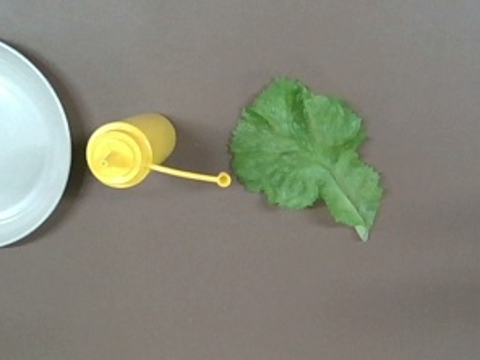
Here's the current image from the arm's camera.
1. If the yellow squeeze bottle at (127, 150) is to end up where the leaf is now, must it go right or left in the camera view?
right
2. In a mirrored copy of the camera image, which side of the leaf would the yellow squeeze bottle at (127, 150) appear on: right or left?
right
